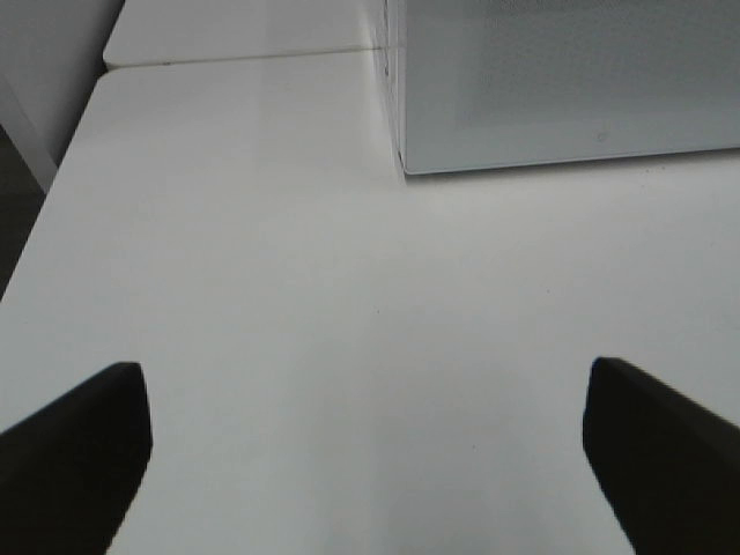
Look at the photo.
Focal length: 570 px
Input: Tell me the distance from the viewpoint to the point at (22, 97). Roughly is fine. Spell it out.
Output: Fifty-four centimetres
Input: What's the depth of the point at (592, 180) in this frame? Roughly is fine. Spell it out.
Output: Fifty-one centimetres
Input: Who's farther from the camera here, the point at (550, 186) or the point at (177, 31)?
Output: The point at (177, 31)
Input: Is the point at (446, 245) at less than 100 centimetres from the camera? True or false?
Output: True
